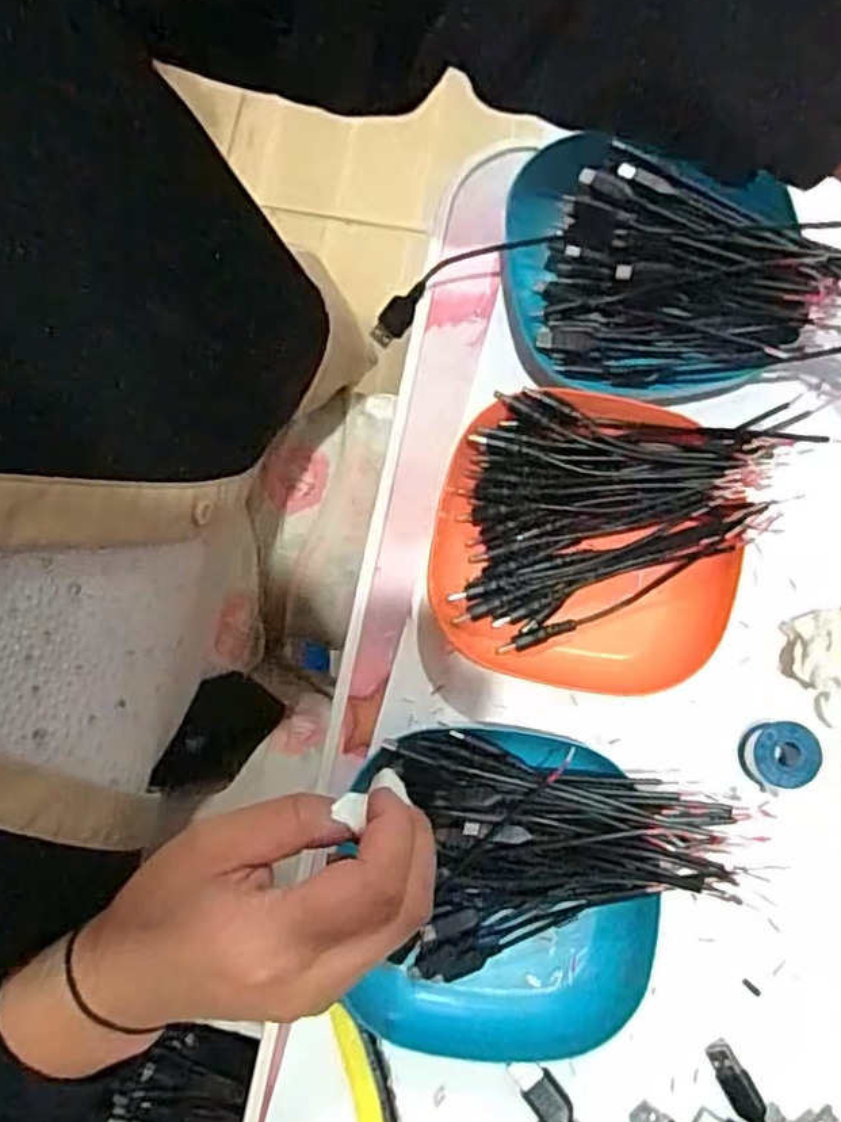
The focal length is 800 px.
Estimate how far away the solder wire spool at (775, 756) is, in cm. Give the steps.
Opposite edges: (737, 756), (822, 756)
Physical size ≈ 4.0 cm
Size in pixels = 822 − 737 = 85 px
Distance = focal length × physical size ÷ size in pixels = 800 × 4.0 ÷ 85 = 37.6 cm
